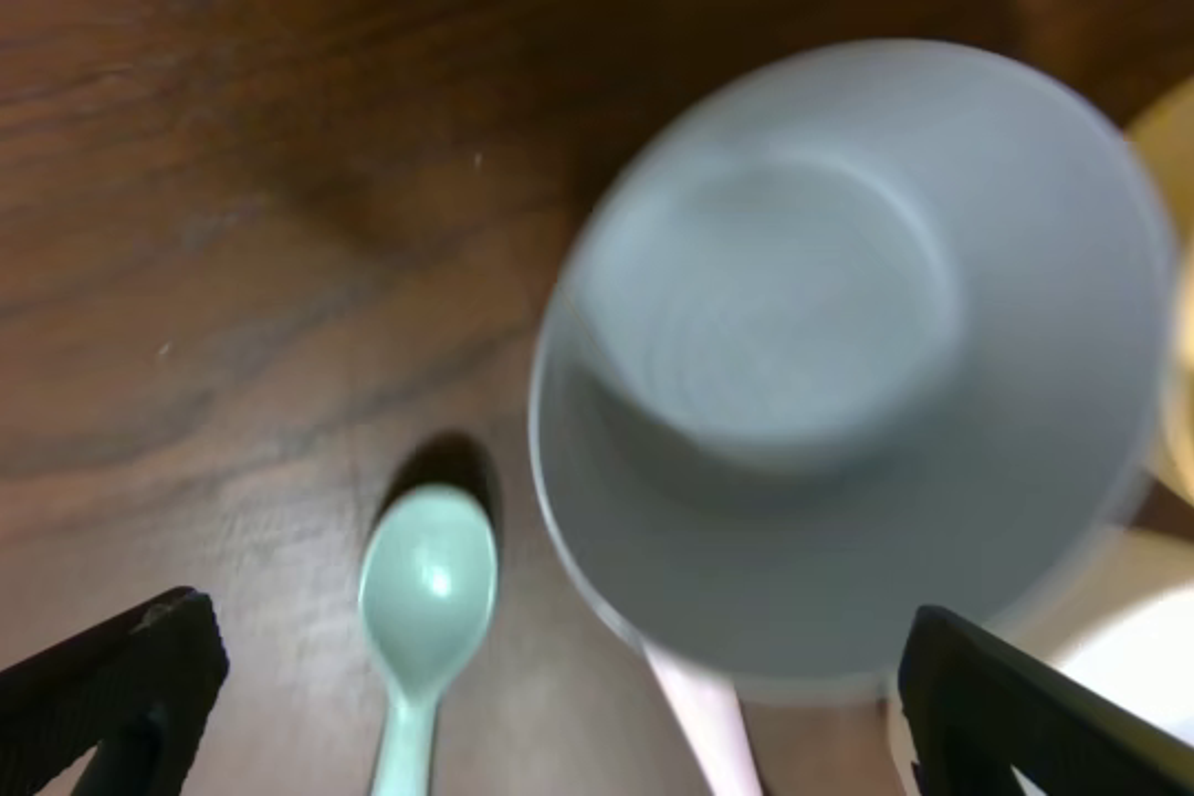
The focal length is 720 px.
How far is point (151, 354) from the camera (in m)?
0.154
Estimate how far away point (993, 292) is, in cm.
16.0
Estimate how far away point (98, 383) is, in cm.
15.4
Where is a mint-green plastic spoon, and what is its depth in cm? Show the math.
Pixel: (432, 556)
Edge pixels: (368, 640), (480, 640)
Apparent span = 480 - 368 = 112 px
True span: about 2.7 cm
Depth = focal length * true span / apparent span = 720 * 2.7 / 112 = 17.4 cm
